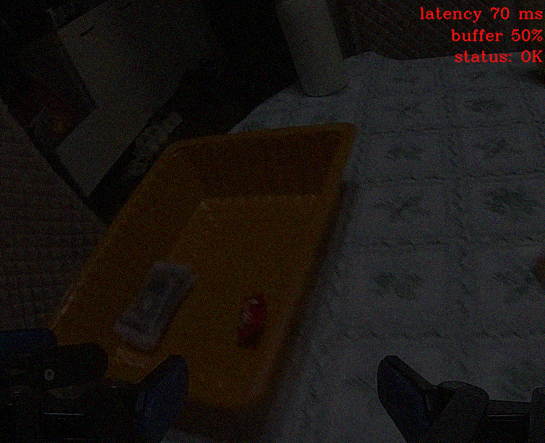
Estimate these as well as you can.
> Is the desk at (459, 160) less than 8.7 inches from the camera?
No.
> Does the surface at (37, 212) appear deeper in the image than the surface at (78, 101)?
No.
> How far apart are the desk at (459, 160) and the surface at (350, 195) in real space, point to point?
I get 4.6 inches.
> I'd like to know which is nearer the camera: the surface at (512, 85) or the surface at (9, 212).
That's the surface at (512, 85).
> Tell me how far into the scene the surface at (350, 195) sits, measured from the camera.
Somewhere near 16.3 inches.
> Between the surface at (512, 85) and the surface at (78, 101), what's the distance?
Looks like 82.7 inches.
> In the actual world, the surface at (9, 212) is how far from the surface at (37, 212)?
Roughly 2.7 inches in a straight line.
